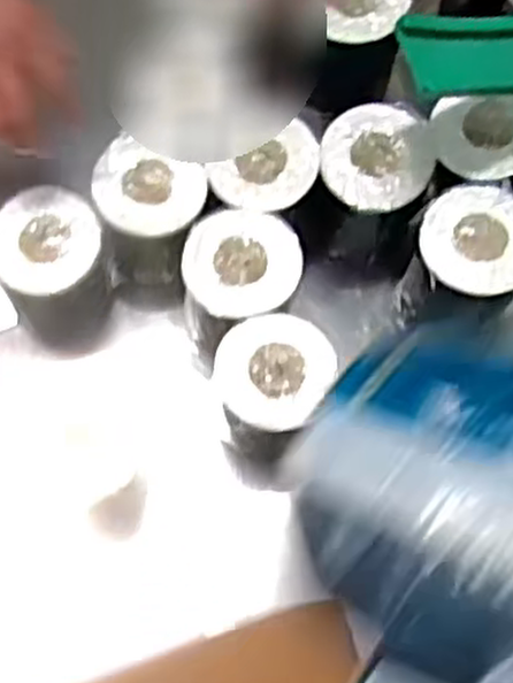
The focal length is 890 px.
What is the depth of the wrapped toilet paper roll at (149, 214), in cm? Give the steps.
Edge pixels: (135, 140), (135, 291)
Real size ≈ 13.3 cm
Size in pixels = 291 - 140 = 151 px
Distance = focal length * real size / size in pixels = 890 * 13.3 / 151 = 78.4 cm
